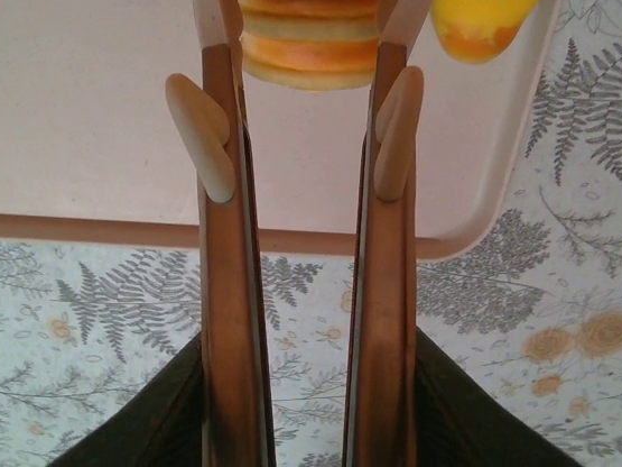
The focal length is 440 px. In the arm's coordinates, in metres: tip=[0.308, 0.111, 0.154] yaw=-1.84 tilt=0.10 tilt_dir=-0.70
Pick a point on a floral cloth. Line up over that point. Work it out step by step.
Floral cloth: pixel (53, 331)
Where the gripper would land: (292, 161)
Error right in the image ≈ -0.151 m
Error up in the image ≈ -0.107 m
Image right, in the arm's axes = (cos(yaw), sin(yaw)) = (cos(-1.84), sin(-1.84)) = (-0.266, -0.964)
Image up, in the arm's axes = (-sin(yaw), cos(yaw)) = (0.964, -0.266)
Move = error right × image right + error up × image up = -0.151 × (-0.266, -0.964) + (-0.107) × (0.964, -0.266) = (-0.063, 0.174) m
Goal = tip + move = (0.308, 0.111) + (-0.063, 0.174) = (0.245, 0.285) m
Length of the move = √((-0.063)² + 0.174²) = 0.185 m
Lined up before the move (within 0.02 m)? 0.185 ≥ 0.02, so no
